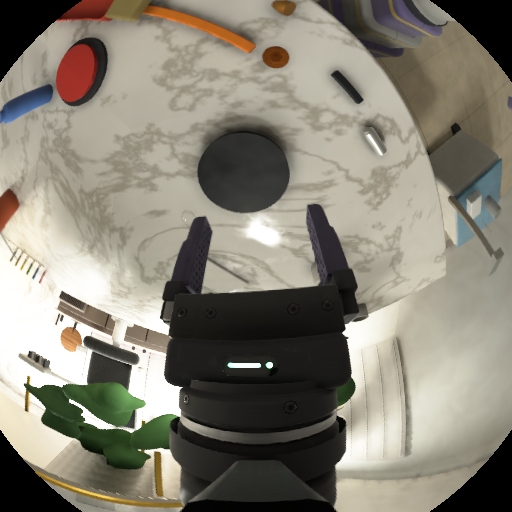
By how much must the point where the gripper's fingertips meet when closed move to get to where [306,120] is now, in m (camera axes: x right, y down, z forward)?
(0.075, -0.175, 0.092)

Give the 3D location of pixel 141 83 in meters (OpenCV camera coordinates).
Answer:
(-0.172, -0.259, 0.154)

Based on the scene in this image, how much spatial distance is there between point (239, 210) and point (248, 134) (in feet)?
0.465

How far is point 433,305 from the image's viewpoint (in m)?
1.513

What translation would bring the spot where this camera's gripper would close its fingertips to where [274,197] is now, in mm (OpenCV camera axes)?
(31, -74, 181)

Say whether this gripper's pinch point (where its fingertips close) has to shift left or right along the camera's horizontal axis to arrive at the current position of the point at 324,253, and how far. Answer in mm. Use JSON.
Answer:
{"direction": "right", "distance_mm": 35}

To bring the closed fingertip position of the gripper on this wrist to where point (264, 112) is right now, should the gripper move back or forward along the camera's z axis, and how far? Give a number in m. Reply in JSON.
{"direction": "forward", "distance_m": 0.086}

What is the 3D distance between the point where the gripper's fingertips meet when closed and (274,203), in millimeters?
206

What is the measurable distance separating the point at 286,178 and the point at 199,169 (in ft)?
0.460

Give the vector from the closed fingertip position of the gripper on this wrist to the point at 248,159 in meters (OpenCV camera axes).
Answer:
(-0.012, -0.117, 0.124)

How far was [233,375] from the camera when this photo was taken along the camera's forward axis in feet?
0.171

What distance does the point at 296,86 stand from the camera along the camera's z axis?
7.01 inches

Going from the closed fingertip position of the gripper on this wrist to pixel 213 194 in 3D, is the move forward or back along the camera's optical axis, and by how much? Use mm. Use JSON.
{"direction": "forward", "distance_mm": 177}

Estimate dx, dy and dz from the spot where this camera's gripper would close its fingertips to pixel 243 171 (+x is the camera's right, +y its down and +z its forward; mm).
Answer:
(-20, -104, 139)

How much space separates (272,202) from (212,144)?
0.143 metres

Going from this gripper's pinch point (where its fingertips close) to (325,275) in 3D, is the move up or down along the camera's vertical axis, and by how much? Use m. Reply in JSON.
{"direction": "down", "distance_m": 0.036}

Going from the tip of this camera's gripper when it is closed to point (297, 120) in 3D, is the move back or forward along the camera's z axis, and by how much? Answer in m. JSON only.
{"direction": "forward", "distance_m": 0.093}

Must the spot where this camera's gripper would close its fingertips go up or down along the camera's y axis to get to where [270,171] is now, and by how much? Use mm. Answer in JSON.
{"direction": "up", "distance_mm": 104}

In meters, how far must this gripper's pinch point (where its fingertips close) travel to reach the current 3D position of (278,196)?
0.198

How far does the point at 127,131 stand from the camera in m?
0.214
